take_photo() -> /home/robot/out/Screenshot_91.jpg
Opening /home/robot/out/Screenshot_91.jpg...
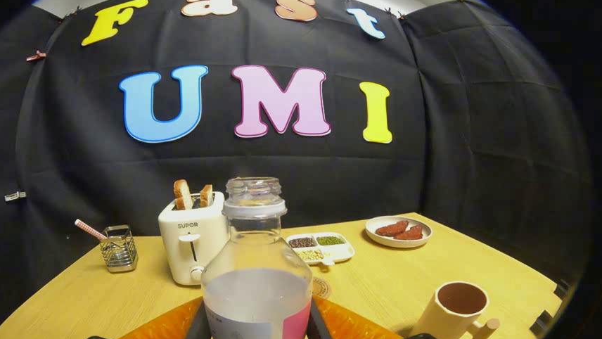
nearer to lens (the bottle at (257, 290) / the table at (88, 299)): The bottle.
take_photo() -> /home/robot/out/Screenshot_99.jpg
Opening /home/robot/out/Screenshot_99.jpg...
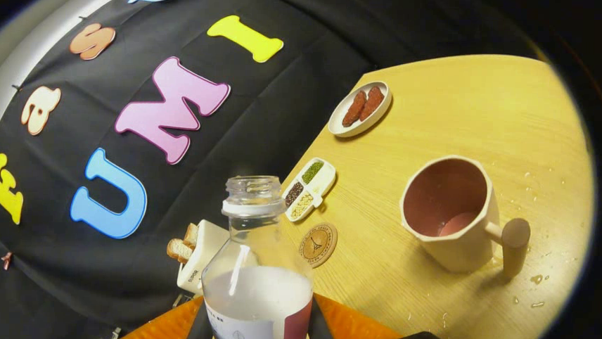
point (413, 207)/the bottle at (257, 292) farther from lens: Point (413, 207).
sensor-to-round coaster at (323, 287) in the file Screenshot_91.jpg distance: 36.9cm.
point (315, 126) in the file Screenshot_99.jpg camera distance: 86.1cm.
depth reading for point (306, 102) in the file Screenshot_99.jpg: 84.7cm.
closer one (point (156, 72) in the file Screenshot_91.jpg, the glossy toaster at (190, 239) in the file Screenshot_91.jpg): The glossy toaster at (190, 239) in the file Screenshot_91.jpg.
